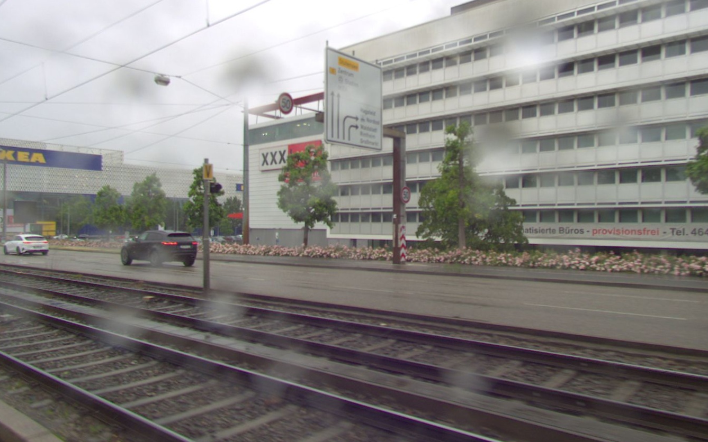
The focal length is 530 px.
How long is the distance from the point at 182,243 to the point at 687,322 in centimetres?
1965

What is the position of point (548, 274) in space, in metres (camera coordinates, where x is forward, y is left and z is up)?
(18.61, -6.83, -1.82)

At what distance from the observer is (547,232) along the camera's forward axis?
51.6 metres

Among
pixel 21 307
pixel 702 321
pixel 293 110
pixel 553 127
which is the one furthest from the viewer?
pixel 553 127

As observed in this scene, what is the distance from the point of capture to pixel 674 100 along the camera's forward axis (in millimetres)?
44314

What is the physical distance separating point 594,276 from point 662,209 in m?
32.5

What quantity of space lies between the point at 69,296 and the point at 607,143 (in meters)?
46.4

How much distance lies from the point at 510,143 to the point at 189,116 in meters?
45.8

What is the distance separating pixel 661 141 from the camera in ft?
148

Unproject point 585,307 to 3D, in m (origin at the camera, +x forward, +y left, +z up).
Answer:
(11.05, -4.80, -1.75)

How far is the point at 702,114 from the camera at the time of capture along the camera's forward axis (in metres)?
43.0

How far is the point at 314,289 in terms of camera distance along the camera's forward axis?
14.9m

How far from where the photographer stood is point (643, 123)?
44.7m

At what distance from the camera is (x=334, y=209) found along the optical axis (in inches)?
1253

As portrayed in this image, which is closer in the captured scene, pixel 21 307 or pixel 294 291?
pixel 21 307

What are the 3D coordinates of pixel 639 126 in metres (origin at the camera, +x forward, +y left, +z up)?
(45.27, -24.34, 7.88)

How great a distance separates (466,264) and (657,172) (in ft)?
101

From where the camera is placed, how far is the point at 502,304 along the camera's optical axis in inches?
453

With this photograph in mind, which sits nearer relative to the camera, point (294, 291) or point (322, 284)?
point (294, 291)

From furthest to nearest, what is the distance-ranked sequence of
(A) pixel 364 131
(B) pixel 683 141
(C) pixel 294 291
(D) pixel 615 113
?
(D) pixel 615 113 → (B) pixel 683 141 → (A) pixel 364 131 → (C) pixel 294 291

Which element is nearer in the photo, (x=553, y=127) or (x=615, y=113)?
(x=615, y=113)

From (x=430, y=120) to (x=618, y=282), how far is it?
45.3 meters

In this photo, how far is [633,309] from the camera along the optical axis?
11062 millimetres
